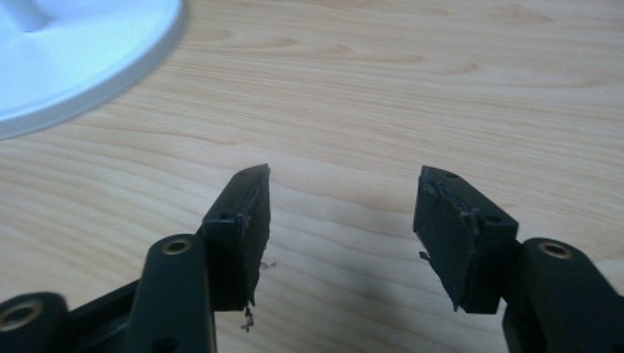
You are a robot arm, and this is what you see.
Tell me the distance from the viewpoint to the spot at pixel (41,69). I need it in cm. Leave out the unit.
20.3

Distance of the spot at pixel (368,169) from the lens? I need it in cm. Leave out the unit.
15.7

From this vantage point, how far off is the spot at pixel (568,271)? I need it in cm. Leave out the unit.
6.0

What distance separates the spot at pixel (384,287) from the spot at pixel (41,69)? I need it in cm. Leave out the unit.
24.3

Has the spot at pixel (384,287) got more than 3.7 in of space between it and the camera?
Yes

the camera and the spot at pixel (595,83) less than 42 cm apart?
Yes

